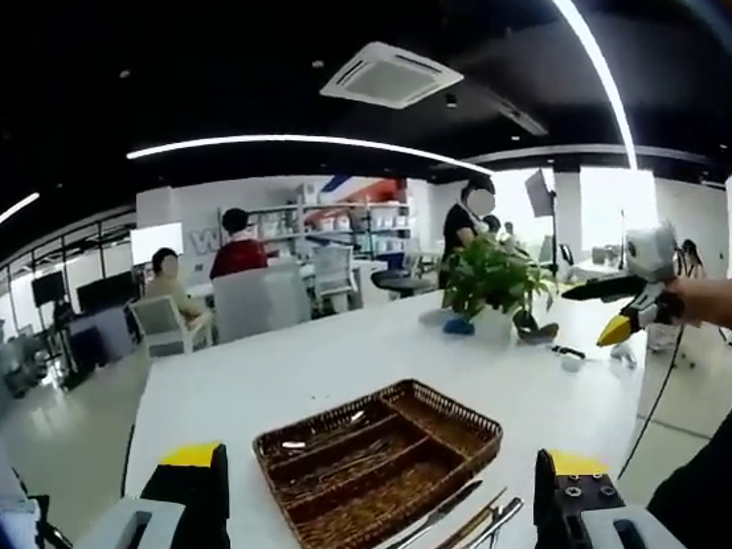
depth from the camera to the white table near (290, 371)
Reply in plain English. From the lens, the white table near (290, 371) is about 0.740 meters away.
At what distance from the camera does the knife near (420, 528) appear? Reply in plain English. The range from the camera to the knife near (420, 528) is 0.238 meters.
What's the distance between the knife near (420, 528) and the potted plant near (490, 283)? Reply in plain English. The vector from the knife near (420, 528) to the potted plant near (490, 283) has a length of 0.665 meters.
